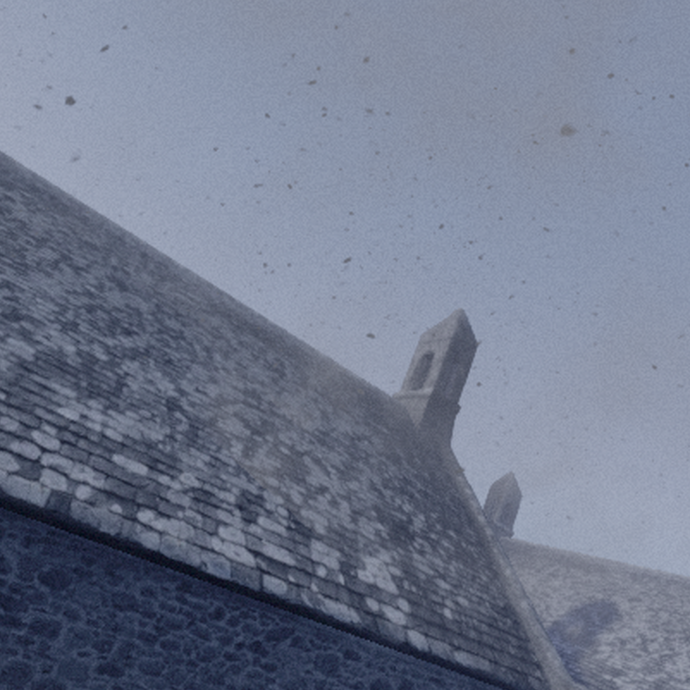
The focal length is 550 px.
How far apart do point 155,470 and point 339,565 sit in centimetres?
362

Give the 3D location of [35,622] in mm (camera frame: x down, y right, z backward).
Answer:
(3381, -3781, -6092)

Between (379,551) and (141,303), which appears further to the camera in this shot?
(141,303)

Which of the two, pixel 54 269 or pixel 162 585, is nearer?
pixel 162 585

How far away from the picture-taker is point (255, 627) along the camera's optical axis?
759cm

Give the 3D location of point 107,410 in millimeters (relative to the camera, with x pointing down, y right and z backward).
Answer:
(1047, -3718, -8290)

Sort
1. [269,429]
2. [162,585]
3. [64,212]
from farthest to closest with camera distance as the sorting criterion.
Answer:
[64,212]
[269,429]
[162,585]

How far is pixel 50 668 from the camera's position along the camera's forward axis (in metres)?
6.10

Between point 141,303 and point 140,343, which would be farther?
point 141,303

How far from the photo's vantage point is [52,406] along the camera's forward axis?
757cm

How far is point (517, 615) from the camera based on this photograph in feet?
39.9

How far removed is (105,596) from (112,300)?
6.18 meters

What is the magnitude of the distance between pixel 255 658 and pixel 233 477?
2886 mm

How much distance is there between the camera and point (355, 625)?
8287 mm

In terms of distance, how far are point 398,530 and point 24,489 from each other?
25.0 ft

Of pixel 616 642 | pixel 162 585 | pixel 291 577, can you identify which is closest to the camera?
pixel 162 585

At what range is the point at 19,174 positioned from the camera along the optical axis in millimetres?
12505

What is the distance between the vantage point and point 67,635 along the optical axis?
20.5 feet

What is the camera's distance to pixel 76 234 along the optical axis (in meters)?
12.2

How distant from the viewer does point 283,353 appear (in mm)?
14638

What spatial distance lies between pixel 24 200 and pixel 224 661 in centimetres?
1030

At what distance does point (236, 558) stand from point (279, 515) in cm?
156

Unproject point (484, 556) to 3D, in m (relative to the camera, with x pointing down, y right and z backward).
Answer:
(5.32, 3.44, -13.38)
